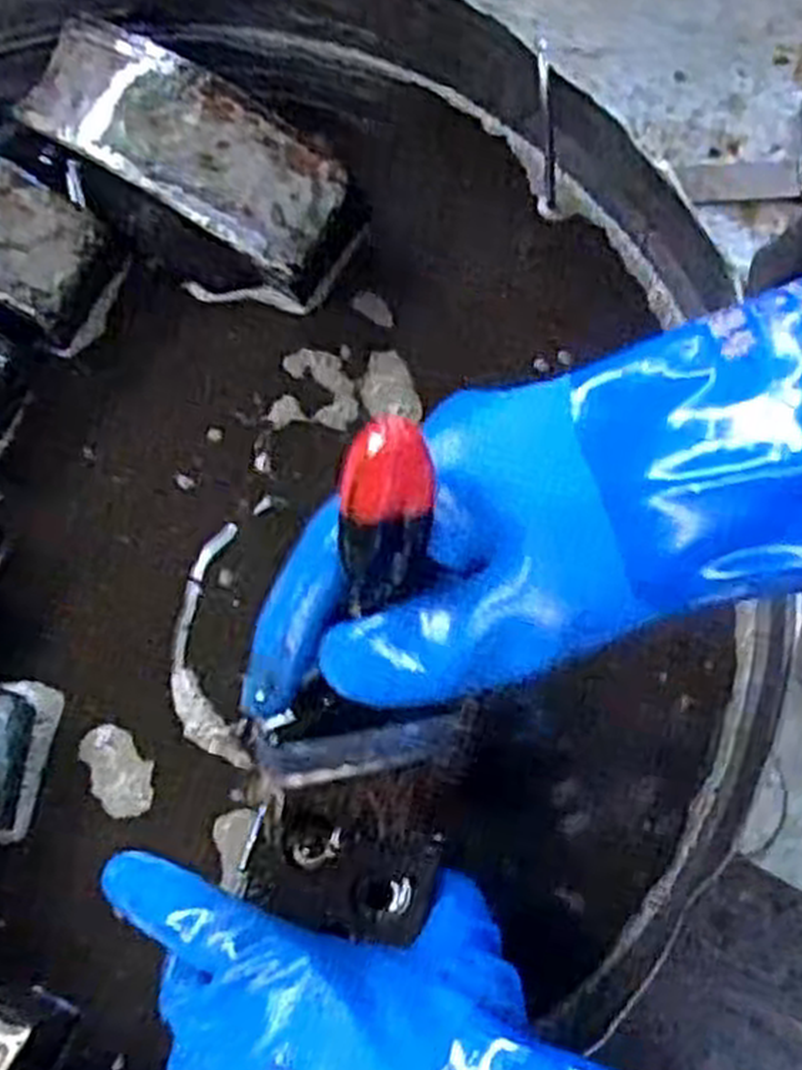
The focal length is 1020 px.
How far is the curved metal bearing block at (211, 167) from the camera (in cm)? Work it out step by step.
Edge pixels: (48, 63), (337, 279)
Real size: about 16.8 cm
Size in pixels = sqrt((337 - 48)^2 + (279 - 63)^2) = 361 px
Distance = focal length * real size / size in pixels = 1020 * 16.8 / 361 = 47.5 cm
